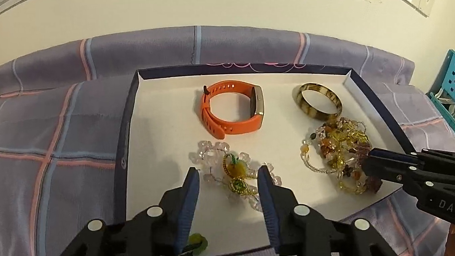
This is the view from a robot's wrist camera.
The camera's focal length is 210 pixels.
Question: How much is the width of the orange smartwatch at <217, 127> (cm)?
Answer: 6.1 cm

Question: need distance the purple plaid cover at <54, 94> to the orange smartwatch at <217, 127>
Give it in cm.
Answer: 22.6 cm

